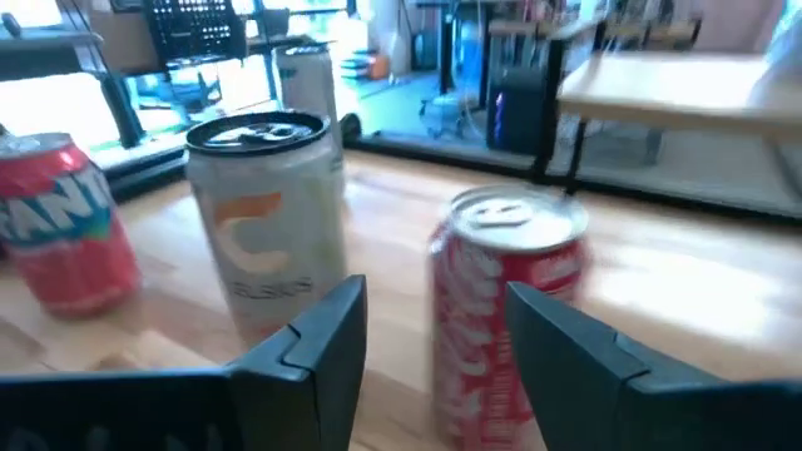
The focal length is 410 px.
Question: Flicking between left and right images of a stereo camera here, which would appear to jump more: the red Coca-Cola can seen at [508, 236] or the red Fanta can seen at [63, 233]?
[1] the red Fanta can
[2] the red Coca-Cola can
Answer: 2

Question: If a marble started at the red Fanta can seen at [63, 233] and rolled straight toward the right edge of the photo, would it cross the photo's centre line?
[1] yes
[2] no
Answer: 1

Question: To check whether a tray fits between them, you run a ruler from the red Fanta can seen at [63, 233] toward the red Coca-Cola can seen at [508, 236]. Which way in the picture does it point, left or right?
[1] right
[2] left
Answer: 1

